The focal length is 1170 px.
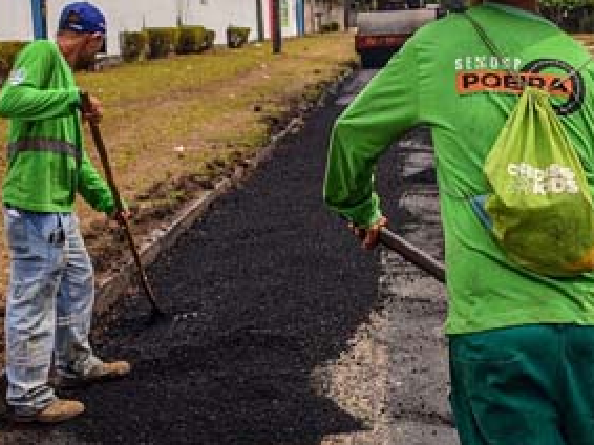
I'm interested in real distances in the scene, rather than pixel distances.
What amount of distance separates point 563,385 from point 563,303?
0.60ft

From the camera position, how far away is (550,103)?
8.45ft

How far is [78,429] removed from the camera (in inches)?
194

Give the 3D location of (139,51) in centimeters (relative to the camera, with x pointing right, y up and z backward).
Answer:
(-408, 450, -3206)

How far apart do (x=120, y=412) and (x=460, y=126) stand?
9.30ft

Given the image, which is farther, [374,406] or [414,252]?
[374,406]

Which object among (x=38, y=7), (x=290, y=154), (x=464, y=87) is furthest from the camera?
(x=38, y=7)

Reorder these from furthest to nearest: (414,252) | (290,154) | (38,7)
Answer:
(38,7) → (290,154) → (414,252)

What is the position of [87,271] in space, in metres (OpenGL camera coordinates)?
(-0.92, -0.23, -5.38)

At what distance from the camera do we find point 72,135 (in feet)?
16.9

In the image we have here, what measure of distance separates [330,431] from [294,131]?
37.6 ft

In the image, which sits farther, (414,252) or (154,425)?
(154,425)

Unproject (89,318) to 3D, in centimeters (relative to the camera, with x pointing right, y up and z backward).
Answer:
(-92, -43, -537)

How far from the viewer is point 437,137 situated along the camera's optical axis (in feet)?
8.71

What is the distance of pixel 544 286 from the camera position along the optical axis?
8.12 feet

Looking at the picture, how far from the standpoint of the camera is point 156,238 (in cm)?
815

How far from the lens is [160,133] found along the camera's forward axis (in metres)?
14.6

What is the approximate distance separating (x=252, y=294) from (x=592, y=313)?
4.43 metres

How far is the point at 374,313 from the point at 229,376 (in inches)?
50.1

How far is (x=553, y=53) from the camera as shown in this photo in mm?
2668

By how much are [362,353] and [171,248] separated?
298 centimetres

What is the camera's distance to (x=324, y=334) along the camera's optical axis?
5.97 m
